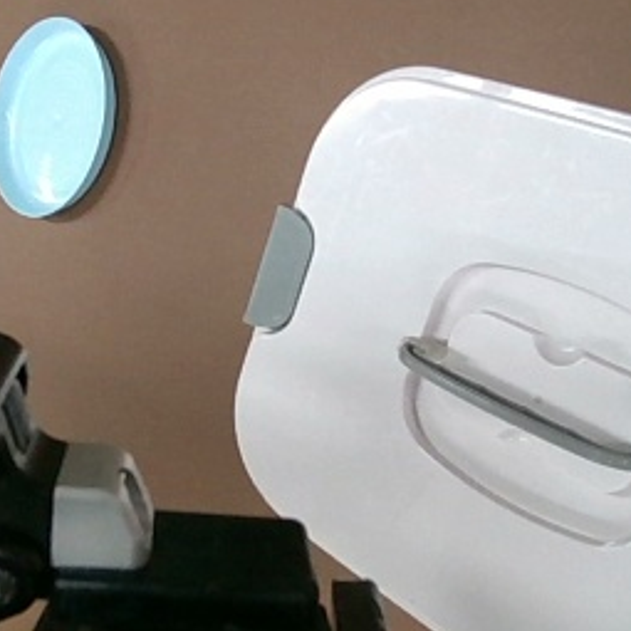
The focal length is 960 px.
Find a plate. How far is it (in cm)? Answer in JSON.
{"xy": [55, 97], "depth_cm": 89.4}
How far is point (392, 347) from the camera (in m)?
0.45
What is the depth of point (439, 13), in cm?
62.8
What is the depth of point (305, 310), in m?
0.49
